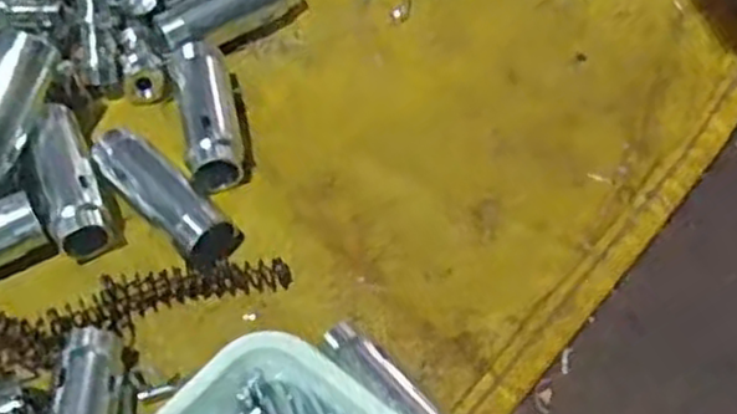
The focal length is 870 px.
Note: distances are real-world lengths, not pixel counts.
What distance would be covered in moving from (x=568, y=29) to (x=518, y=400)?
19.4cm

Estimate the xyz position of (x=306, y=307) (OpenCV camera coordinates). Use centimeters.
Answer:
(-2.5, 4.0, 34.0)

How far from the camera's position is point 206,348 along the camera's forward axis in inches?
13.27

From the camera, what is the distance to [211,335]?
1.115 feet

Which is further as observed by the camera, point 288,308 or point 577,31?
point 577,31

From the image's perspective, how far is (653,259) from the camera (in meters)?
0.355

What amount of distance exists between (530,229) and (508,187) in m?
0.023

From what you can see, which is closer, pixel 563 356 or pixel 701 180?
pixel 563 356

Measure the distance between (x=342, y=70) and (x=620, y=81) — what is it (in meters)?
0.128

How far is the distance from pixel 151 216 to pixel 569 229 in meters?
0.171

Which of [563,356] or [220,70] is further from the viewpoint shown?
[220,70]

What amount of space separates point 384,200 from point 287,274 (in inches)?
2.14

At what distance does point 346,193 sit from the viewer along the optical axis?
373 mm

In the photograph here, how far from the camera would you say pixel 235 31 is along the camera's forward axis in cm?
41.2

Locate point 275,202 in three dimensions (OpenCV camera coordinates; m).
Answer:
(-0.040, -0.002, 0.368)

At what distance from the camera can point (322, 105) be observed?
400 millimetres

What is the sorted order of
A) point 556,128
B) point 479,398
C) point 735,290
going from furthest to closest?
point 556,128, point 735,290, point 479,398

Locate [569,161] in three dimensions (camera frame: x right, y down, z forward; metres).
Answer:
(0.087, -0.020, 0.379)

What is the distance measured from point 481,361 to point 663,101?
15.5 cm

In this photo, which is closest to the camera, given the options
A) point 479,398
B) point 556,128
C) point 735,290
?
point 479,398

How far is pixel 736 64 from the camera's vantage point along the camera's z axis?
15.87 inches

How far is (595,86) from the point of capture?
1.323 ft

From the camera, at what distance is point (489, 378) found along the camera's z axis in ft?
1.047
